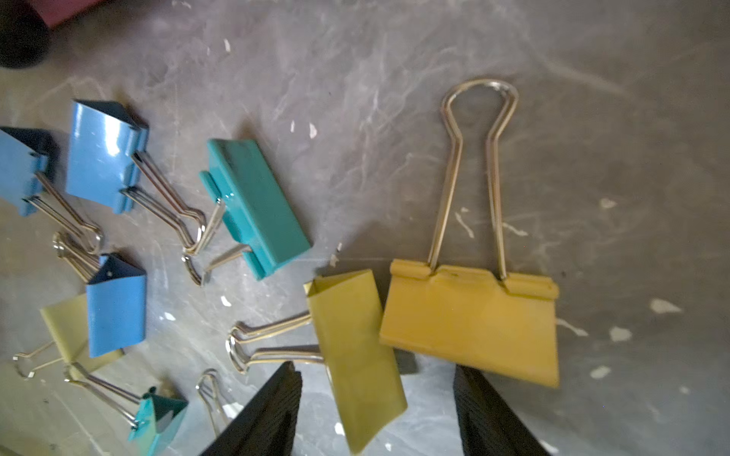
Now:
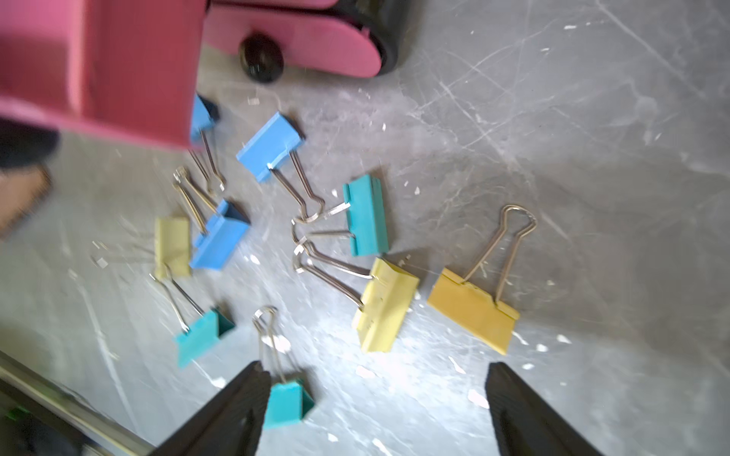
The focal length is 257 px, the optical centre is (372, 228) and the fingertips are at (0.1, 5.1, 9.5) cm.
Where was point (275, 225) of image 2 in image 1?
[169, 264]
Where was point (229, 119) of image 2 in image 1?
[66, 143]
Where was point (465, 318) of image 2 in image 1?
[460, 339]
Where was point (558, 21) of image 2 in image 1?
out of view
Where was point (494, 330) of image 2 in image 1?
[520, 338]
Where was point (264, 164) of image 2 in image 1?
[111, 188]
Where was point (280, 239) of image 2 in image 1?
[181, 280]
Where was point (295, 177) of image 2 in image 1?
[160, 188]
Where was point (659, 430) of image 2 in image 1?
out of view
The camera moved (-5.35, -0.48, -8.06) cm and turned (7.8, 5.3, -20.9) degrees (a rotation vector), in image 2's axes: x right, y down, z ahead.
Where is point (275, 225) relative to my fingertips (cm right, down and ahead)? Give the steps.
Same point in image 1: (169, 264)
Lens distortion: small
Without the rotation = (169, 264) rotated by (-7.8, -5.3, 20.9) degrees = (119, 217)
Shift in x = 119 - 275 = -156 px
Pixels from centre = 119 - 372 = -253 px
Depth = (focal length · move right - pixels from centre · move ahead) / shift = (257 · (-5.35) - (-253) · (-8.06)) / (-156) = (-1374.95 - 2039.18) / (-156) = -3414.13 / (-156) = 21.9 cm
Right of the camera = (x - centre x) · depth / focal length = (275 - 372) · 21.9 / 257 = -8.3 cm
Down from the camera = (y - centre y) · depth / focal length = (225 - 228) · 21.9 / 257 = -0.3 cm
Offset = (right, down, depth) - fingertips = (-8.3, -0.3, 21.9) - (0.1, 5.1, 9.5) = (-8.4, -5.4, 12.4) cm
Is that point where the fingertips would close? no
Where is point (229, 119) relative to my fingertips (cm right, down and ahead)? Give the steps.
Same point in image 1: (66, 143)
Lens distortion: small
Without the rotation = (66, 143) rotated by (-7.8, -5.3, 20.9) degrees = (75, 62)
Shift in x = 75 - 229 = -154 px
Pixels from centre = 75 - 372 = -297 px
Depth = (focal length · move right - pixels from centre · move ahead) / shift = (257 · (-5.35) - (-297) · (-8.06)) / (-154) = (-1374.95 - 2393.82) / (-154) = -3768.77 / (-154) = 24.5 cm
Right of the camera ≈ -13.7 cm
Down from the camera ≈ -9.8 cm
Offset = (right, down, depth) - fingertips = (-13.7, -9.8, 24.5) - (0.1, 5.1, 9.5) = (-13.8, -14.9, 15.0) cm
Is that point where the fingertips would close? no
